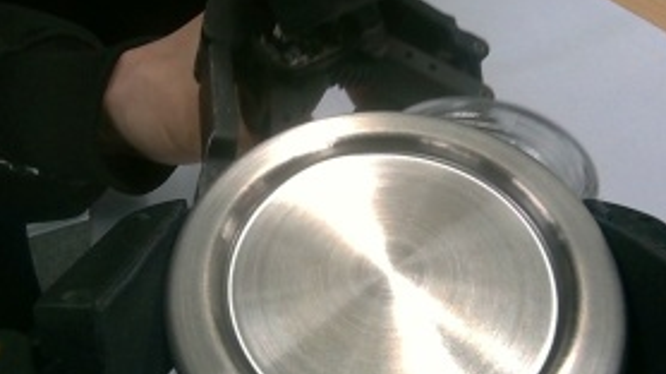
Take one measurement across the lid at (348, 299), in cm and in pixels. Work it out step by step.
Real size ≈ 6.5 cm
Opposite edges: (171, 299), (619, 299)
Size in pixels = 619 - 171 = 448 px
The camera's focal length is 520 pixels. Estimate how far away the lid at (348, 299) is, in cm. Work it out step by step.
Distance = focal length × real size / size in pixels = 520 × 6.5 / 448 = 7.5 cm
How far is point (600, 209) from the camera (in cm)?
8.8
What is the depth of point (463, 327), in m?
0.074
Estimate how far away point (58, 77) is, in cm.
23.7
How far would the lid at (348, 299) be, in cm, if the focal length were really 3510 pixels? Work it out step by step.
Distance = focal length × real size / size in pixels = 3510 × 6.5 / 448 = 50.9 cm
